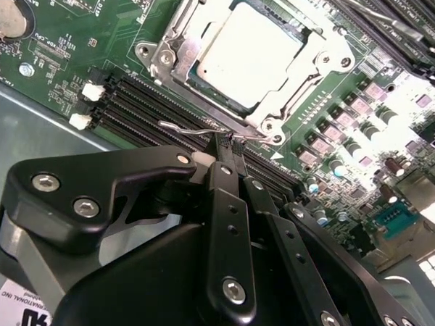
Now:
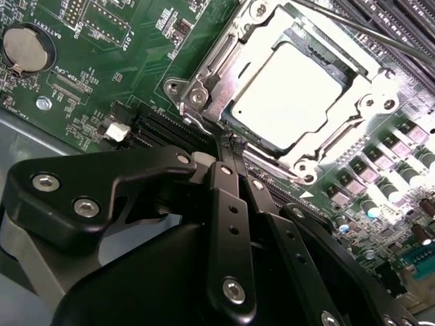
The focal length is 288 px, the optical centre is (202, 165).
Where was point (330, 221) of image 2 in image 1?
[301, 182]
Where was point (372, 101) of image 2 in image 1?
[328, 58]
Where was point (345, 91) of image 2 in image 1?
[302, 49]
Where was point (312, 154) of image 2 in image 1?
[278, 114]
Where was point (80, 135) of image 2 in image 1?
[62, 101]
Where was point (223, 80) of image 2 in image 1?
[187, 41]
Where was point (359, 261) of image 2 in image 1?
[334, 223]
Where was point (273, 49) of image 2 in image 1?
[231, 9]
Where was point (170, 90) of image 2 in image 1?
[142, 54]
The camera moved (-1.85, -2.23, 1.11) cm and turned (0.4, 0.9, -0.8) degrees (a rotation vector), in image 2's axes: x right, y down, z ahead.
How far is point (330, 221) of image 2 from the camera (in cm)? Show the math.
In image 1: (301, 182)
Lens distortion: small
With the camera's turn undone = (301, 182) rotated by (-0.4, -0.9, 0.8) degrees = (296, 185)
Shift in y = 185 - 221 = -36 px
Pixels from centre = 185 - 165 = 20 px
Depth = (focal length * move down - pixels from centre * move ahead) / shift = (288 * (-2.23) - 20 * 1.11) / (-36) = (-642.24 - 22.2) / (-36) = -664.44 / (-36) = 18.5 cm
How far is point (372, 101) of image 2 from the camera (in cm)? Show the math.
In image 1: (328, 58)
Lens distortion: small
With the camera's turn undone = (328, 58) rotated by (-0.4, -0.9, 0.8) degrees = (324, 63)
Shift in x = 324 - 372 = -48 px
Pixels from centre = 324 - 202 = 122 px
Depth = (focal length * move right - pixels from centre * move ahead) / shift = (288 * (-1.85) - 122 * 1.11) / (-48) = (-532.8 - 135.42) / (-48) = -668.22 / (-48) = 13.9 cm
